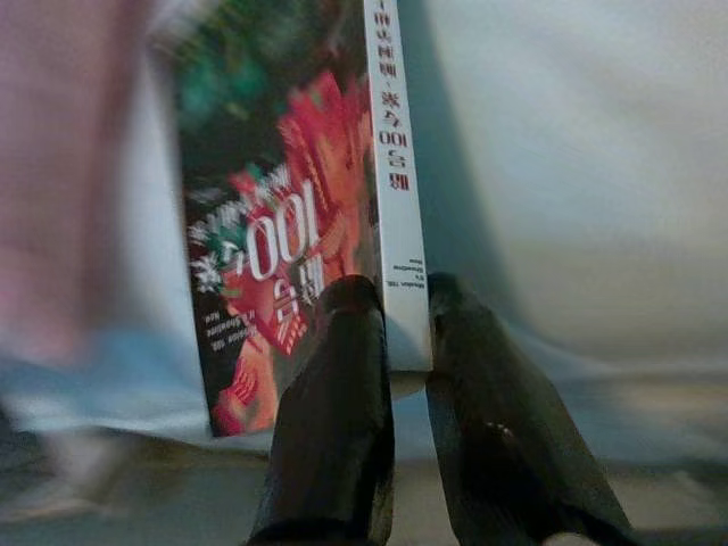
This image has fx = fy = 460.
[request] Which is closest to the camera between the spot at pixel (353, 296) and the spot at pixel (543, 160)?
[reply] spot at pixel (353, 296)
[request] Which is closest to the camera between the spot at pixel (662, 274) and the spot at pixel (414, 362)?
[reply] spot at pixel (414, 362)
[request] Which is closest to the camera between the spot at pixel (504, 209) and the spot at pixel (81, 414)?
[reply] spot at pixel (504, 209)
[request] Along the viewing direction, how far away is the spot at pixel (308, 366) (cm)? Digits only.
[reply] 6.8
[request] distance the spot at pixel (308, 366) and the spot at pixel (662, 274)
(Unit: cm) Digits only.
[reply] 11.3
